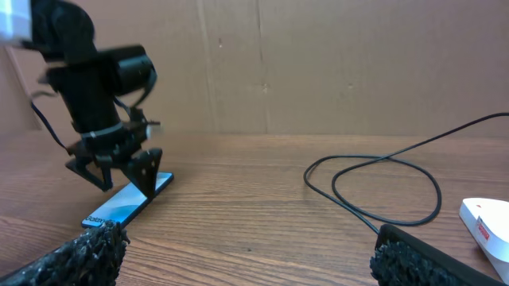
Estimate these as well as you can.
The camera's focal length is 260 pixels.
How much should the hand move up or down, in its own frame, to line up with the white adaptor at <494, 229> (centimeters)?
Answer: down by 11.2
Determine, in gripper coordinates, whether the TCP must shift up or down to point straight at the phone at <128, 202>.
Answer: down
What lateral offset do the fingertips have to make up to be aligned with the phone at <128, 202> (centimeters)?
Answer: left by 20.9
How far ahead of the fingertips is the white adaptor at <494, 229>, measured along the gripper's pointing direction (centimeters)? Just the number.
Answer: 12.4
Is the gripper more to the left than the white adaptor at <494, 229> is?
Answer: Yes.
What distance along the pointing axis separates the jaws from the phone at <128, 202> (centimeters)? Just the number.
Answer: 27.5
